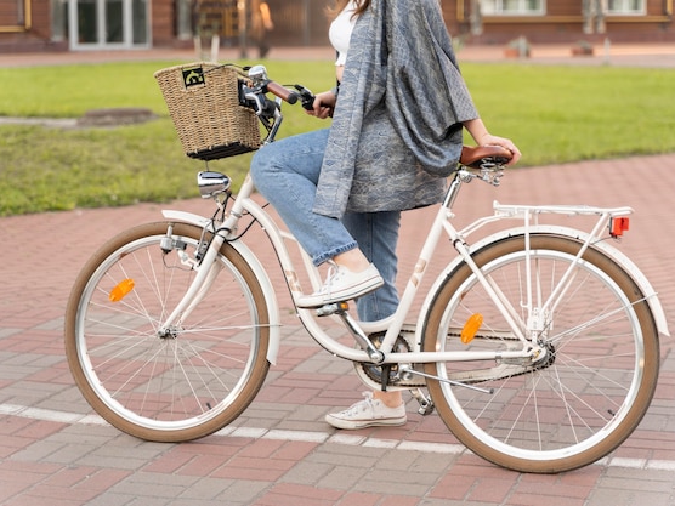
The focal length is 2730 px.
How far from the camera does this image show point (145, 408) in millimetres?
10321

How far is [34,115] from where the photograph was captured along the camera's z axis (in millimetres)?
34970

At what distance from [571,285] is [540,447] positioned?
680 millimetres

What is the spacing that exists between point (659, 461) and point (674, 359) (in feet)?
9.30

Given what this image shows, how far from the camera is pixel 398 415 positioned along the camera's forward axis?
995 centimetres

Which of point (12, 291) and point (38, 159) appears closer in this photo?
point (12, 291)

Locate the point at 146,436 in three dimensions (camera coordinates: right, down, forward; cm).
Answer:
(-68, 65, 969)

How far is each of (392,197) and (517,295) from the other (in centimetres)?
53

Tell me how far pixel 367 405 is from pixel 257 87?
4.87 feet

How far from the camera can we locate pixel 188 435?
9.61m

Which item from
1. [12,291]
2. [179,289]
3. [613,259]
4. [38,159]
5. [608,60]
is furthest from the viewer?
[608,60]

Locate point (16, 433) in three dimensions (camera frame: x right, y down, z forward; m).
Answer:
(-1.18, 0.66, 10.03)

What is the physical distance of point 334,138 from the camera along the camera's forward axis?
8742 millimetres

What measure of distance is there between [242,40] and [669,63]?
1138 centimetres

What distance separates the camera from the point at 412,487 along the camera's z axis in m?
8.68

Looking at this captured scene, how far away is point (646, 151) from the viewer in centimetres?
3006

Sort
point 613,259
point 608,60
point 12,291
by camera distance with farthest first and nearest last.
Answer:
point 608,60
point 12,291
point 613,259

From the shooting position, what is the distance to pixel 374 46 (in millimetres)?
8695

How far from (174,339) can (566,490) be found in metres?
1.85

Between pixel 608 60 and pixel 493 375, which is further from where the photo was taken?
pixel 608 60

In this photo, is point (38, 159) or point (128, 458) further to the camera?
point (38, 159)

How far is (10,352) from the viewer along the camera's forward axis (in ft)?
41.3

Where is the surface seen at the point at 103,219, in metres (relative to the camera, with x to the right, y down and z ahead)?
(-1.80, -0.26, 21.03)
